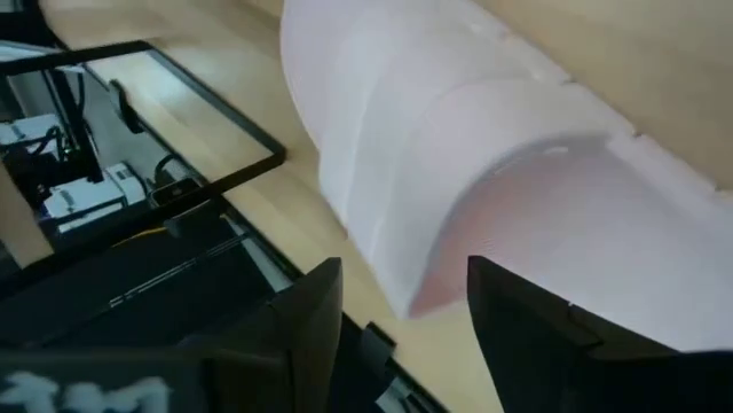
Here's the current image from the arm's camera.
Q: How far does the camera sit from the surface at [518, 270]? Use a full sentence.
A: The surface at [518, 270] lies at roughly 15 cm from the camera.
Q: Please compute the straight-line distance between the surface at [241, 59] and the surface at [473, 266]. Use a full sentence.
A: The Euclidean distance from the surface at [241, 59] to the surface at [473, 266] measures 21 cm.
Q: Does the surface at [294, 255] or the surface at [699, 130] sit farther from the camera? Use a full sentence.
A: Between the surface at [294, 255] and the surface at [699, 130], the more distant from the lens is the surface at [294, 255].
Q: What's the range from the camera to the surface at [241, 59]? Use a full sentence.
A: In camera coordinates, the surface at [241, 59] has a depth of 24 cm.
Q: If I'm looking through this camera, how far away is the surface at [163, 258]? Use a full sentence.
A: From the viewpoint of this photo, the surface at [163, 258] is 234 cm away.
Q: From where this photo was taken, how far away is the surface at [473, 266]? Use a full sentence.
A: The surface at [473, 266] is at a depth of 10 cm.
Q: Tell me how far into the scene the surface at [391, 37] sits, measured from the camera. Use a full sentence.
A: In camera coordinates, the surface at [391, 37] has a depth of 11 cm.
